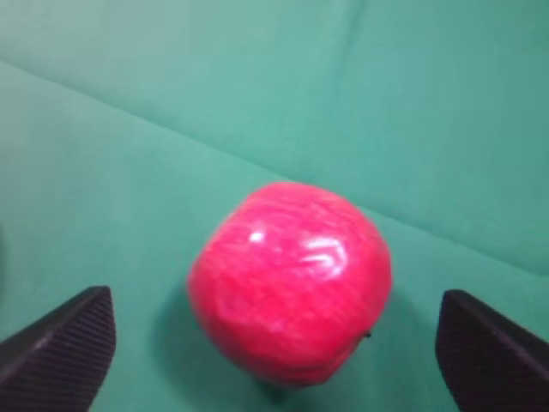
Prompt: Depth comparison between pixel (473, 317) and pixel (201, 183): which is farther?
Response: Pixel (201, 183)

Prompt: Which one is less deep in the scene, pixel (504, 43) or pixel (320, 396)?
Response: Pixel (320, 396)

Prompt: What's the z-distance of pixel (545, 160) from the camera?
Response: 23.2 cm

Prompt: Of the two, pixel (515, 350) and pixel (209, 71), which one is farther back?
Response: Pixel (209, 71)

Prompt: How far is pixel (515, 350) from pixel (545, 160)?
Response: 18.4 cm

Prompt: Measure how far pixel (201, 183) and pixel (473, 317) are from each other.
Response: 15.5 cm

